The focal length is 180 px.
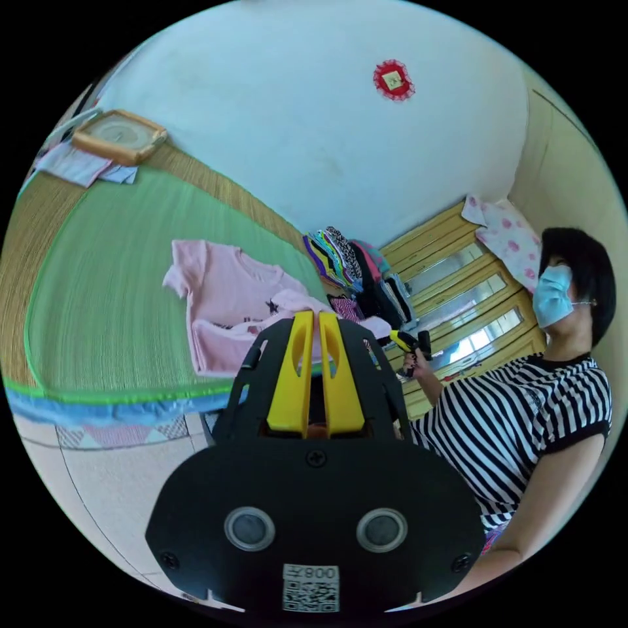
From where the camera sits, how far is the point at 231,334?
447 mm

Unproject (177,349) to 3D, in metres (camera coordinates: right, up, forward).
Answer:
(-0.297, -0.064, 0.323)

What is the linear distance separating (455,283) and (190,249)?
2162 millimetres

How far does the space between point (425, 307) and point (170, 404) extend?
2.072 m

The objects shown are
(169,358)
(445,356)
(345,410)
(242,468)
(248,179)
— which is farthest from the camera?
(445,356)

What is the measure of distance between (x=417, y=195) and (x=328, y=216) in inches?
37.23

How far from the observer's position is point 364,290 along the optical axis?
160.0cm

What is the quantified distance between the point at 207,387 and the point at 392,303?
142.7 cm

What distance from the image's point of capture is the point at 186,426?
703 mm

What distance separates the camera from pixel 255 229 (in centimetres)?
80.4

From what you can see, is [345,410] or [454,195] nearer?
[345,410]

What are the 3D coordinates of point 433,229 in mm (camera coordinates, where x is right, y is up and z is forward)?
(1329, 1031, 1715)

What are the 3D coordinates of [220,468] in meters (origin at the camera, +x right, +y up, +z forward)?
(-0.030, -0.046, 0.041)

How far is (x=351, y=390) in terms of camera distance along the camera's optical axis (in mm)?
74

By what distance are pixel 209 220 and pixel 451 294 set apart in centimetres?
208.8

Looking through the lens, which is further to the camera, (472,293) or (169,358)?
(472,293)

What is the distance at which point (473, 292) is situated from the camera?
150.5 centimetres

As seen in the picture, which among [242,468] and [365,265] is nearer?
[242,468]

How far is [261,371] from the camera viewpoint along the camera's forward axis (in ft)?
0.263

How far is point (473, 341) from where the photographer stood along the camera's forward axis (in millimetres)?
1477

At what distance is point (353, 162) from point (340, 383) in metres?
1.374

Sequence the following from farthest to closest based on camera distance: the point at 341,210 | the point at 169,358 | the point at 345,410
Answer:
the point at 341,210 → the point at 169,358 → the point at 345,410

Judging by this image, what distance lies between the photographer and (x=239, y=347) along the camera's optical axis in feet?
1.515
